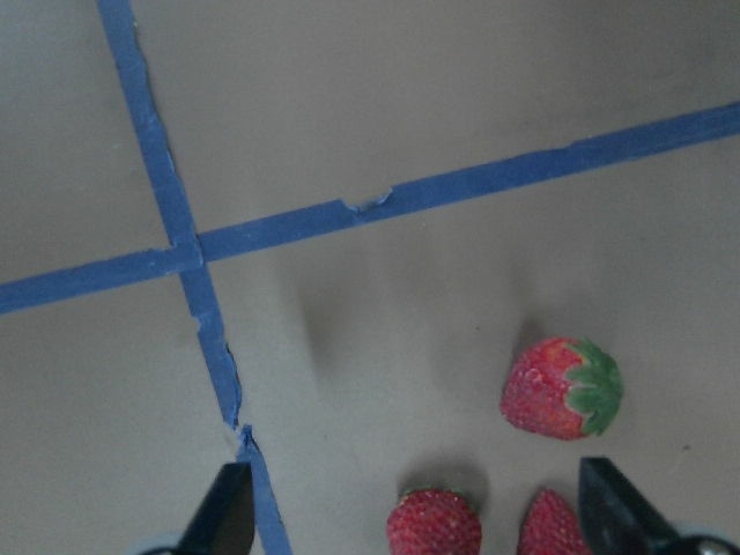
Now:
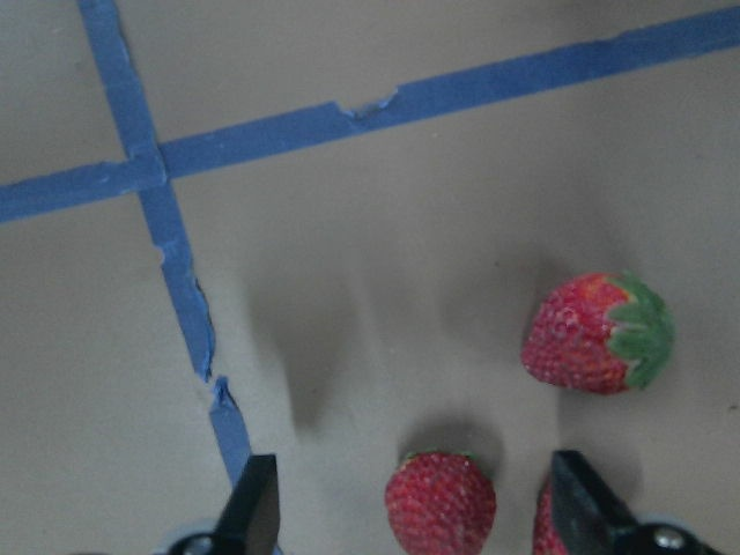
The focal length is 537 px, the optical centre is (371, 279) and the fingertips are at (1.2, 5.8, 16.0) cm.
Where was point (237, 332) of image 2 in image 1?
[260, 388]
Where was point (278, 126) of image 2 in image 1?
[294, 219]
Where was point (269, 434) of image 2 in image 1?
[287, 474]
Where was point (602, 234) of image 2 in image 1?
[566, 303]
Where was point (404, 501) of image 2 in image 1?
[403, 532]
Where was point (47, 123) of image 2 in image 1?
[107, 218]
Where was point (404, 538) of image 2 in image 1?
out of view
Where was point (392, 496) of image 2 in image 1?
[392, 528]
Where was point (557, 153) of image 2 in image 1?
[525, 238]
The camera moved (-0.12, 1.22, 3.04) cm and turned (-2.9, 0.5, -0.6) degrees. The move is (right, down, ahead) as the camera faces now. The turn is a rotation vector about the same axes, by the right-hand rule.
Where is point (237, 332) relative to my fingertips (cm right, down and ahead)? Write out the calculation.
In image 1: (260, 388)
Lens distortion: small
Without the rotation = (260, 388) rotated by (2.9, -0.5, 0.6) degrees = (255, 359)
Disparity in y = 359 - 332 = 27 px
Pixels from centre = 359 - 279 = 80 px
Depth = (focal length * move down - pixels from centre * move ahead) / disparity = (537 * 1.22 - 80 * 3.04) / 27 = (655.14 - 243.2) / 27 = 411.94 / 27 = 15.3 cm
Right of the camera = (x - centre x) * depth / focal length = (237 - 371) * 15.3 / 537 = -3.8 cm
Down from the camera = (y - centre y) * depth / focal length = (332 - 279) * 15.3 / 537 = 1.5 cm
From the fingertips = (right, down, depth) - fingertips = (-3.8, 1.5, 15.3) - (1.2, 5.8, 16.0) = (-5.0, -4.3, -0.7) cm
Between the fingers? no
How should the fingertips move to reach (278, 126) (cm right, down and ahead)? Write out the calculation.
In image 1: (294, 219)
Lens distortion: small
Without the rotation = (294, 219) rotated by (2.9, -0.5, 0.6) degrees = (289, 190)
Disparity in y = 190 - 126 = 64 px
Pixels from centre = 190 - 279 = -89 px
Depth = (focal length * move down - pixels from centre * move ahead) / disparity = (537 * 1.22 - (-89) * 3.04) / 64 = (655.14 - (-270.56)) / 64 = 925.7 / 64 = 14.5 cm
Right of the camera = (x - centre x) * depth / focal length = (278 - 371) * 14.5 / 537 = -2.5 cm
Down from the camera = (y - centre y) * depth / focal length = (126 - 279) * 14.5 / 537 = -4.1 cm
From the fingertips = (right, down, depth) - fingertips = (-2.5, -4.1, 14.5) - (1.2, 5.8, 16.0) = (-3.7, -9.9, -1.5) cm
Between the fingers? no
